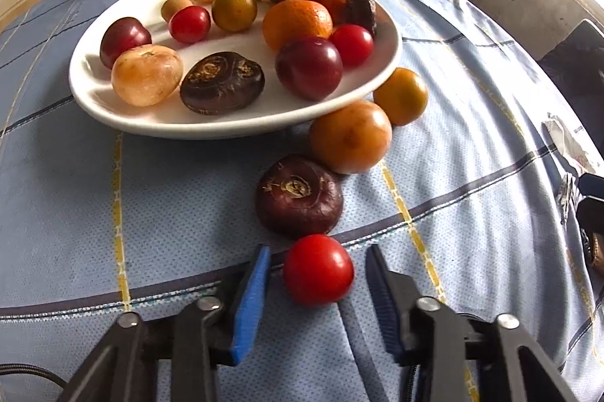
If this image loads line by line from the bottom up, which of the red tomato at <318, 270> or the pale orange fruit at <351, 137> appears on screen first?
The red tomato
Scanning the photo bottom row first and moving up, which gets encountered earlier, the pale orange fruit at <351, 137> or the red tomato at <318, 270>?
The red tomato
